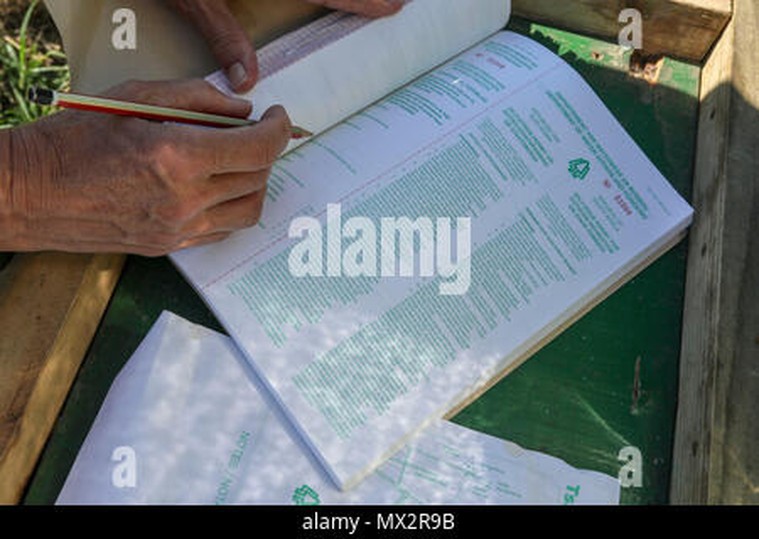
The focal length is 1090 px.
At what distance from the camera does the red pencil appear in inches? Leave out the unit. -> 24.6
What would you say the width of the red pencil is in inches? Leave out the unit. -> 0.3
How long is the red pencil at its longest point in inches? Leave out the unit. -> 6.3
